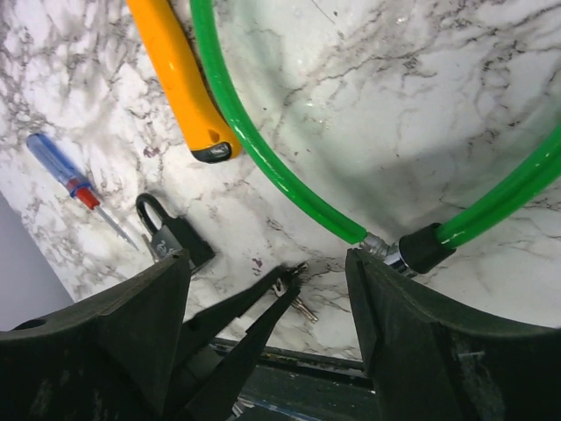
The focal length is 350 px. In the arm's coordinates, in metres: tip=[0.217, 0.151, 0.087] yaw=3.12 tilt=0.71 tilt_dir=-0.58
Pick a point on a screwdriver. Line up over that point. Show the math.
Screwdriver: pixel (38, 142)
Where the gripper would land: (324, 212)
Gap right in the picture ≈ -0.379 m
Gap up in the picture ≈ -0.028 m, after correcting for the viewing angle (in raw pixels, the point is above the landing spot)
Picture right, in the arm's axes = (cos(yaw), sin(yaw)) = (cos(3.12), sin(3.12)) = (-1.000, 0.022)
Picture up, in the arm's axes = (-sin(yaw), cos(yaw)) = (-0.022, -1.000)
Move = gap right × picture right + gap up × picture up = -0.379 × (-1.000, 0.022) + (-0.028) × (-0.022, -1.000) = (0.380, 0.020) m
New position = tip + move = (0.217, 0.151) + (0.380, 0.020) = (0.597, 0.171) m
Length of the move = √(0.380² + 0.020²) = 0.381 m
Lined up already (within 0.02 m)? 0.381 ≥ 0.02, so no
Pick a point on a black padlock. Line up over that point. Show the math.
Black padlock: pixel (176, 236)
Where the gripper would land: (324, 212)
Gap right in the picture ≈ -0.144 m
Gap up in the picture ≈ -0.070 m
Picture right, in the arm's axes = (cos(yaw), sin(yaw)) = (cos(3.12), sin(3.12)) = (-1.000, 0.022)
Picture up, in the arm's axes = (-sin(yaw), cos(yaw)) = (-0.022, -1.000)
Move = gap right × picture right + gap up × picture up = -0.144 × (-1.000, 0.022) + (-0.070) × (-0.022, -1.000) = (0.146, 0.067) m
New position = tip + move = (0.217, 0.151) + (0.146, 0.067) = (0.363, 0.218) m
Length of the move = √(0.146² + 0.067²) = 0.161 m
Lined up already (within 0.02 m)? 0.161 ≥ 0.02, so no
